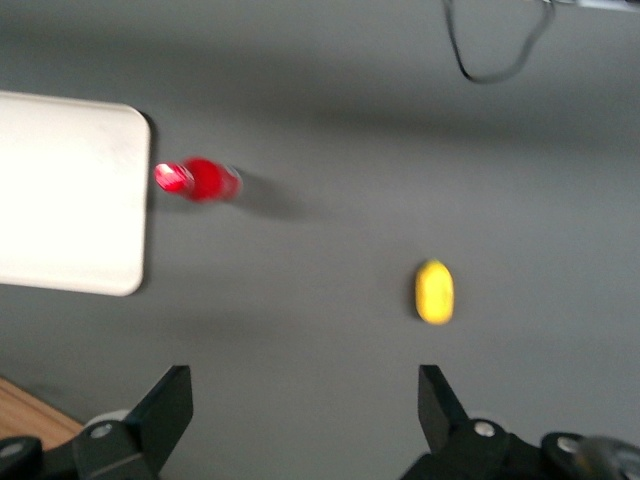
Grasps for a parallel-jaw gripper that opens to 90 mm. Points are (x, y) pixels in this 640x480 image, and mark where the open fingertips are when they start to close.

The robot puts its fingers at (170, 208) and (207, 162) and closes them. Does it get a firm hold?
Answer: Yes

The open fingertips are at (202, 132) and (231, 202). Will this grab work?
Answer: No

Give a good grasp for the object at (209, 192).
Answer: [[163, 207], [203, 152]]

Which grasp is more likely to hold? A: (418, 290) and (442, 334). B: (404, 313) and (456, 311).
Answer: B

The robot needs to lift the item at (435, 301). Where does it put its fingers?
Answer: [[404, 292], [457, 289]]

